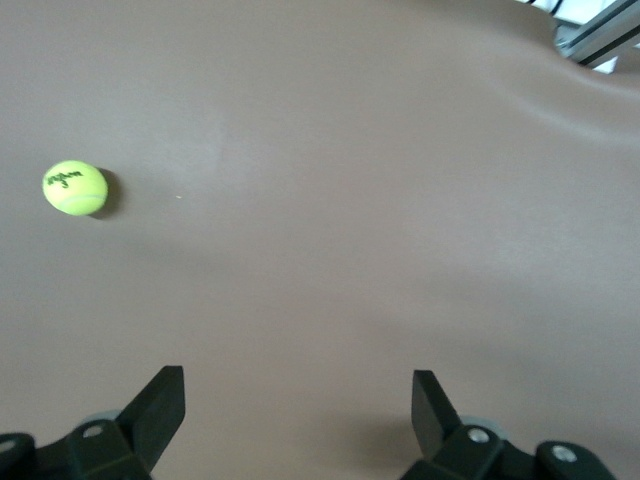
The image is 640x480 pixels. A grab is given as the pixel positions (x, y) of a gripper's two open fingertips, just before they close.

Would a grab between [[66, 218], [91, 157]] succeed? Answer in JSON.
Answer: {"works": true}

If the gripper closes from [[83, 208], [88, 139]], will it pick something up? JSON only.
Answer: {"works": false, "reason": "finger_hits_object"}

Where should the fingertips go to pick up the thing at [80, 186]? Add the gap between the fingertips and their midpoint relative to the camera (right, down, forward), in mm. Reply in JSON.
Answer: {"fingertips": [[77, 222], [81, 154]], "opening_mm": 88, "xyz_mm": [-311, -71, 491]}

